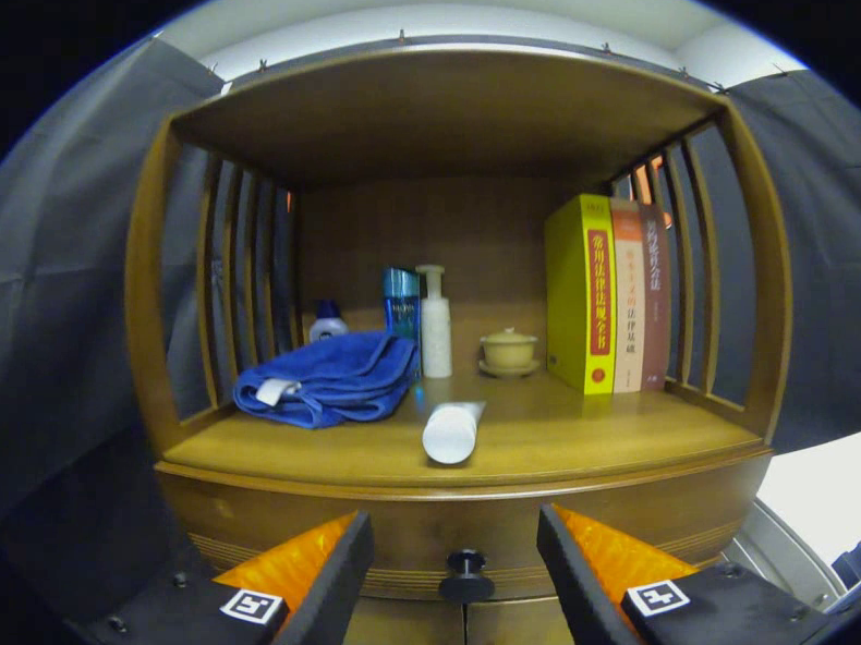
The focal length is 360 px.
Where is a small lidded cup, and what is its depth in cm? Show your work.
Location: (508, 351)
Edge pixels: (480, 352), (535, 352)
Size in the image = 535 - 480 = 55 px
True size ~ 7.7 cm
Depth = focal length * true size / size in the image = 360 * 7.7 / 55 = 50.4 cm
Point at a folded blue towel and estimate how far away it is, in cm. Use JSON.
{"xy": [330, 376], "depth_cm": 32.6}
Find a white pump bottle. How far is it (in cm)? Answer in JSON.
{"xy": [434, 323], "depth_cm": 50.1}
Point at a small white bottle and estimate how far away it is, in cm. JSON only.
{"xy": [328, 321], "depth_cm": 50.3}
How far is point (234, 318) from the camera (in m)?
0.359
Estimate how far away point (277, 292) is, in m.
0.469
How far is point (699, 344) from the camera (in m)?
0.351
